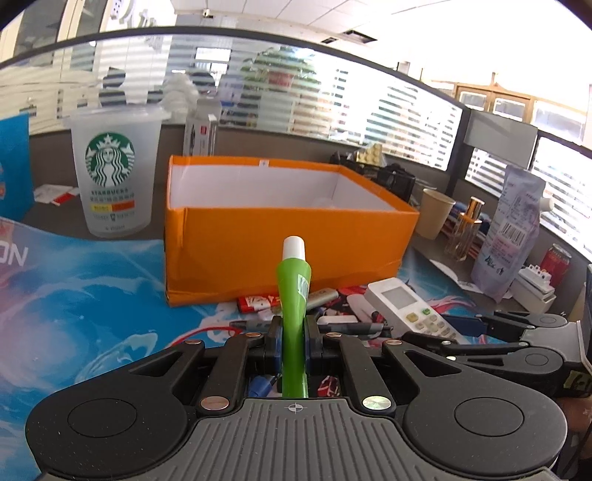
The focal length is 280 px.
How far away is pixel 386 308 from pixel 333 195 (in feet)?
0.949

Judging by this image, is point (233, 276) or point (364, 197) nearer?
point (233, 276)

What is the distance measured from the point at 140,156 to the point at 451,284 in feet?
1.607

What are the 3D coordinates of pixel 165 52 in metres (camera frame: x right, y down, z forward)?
(-0.264, -0.409, 0.397)

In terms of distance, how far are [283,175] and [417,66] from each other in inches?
233.89

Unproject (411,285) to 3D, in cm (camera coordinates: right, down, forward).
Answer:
(16.3, 4.2, 37.0)

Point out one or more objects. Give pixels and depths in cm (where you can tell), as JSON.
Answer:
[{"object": "open orange box", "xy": [281, 237]}, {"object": "green tube", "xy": [293, 292], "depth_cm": 13.9}]

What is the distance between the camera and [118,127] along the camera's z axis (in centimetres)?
25.2

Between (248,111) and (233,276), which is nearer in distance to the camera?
(233,276)

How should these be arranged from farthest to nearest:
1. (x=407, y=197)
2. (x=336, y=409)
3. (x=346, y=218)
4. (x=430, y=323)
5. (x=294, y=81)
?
(x=407, y=197) > (x=294, y=81) > (x=346, y=218) > (x=430, y=323) > (x=336, y=409)

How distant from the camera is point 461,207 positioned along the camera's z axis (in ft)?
1.959

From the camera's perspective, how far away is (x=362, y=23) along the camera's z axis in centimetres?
309.5

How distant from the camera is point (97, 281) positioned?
24.9cm

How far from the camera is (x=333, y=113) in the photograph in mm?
560

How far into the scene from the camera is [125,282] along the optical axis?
261mm

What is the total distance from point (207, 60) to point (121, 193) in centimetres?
34.2

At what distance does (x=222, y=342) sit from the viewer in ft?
0.750

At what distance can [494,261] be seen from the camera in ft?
1.217
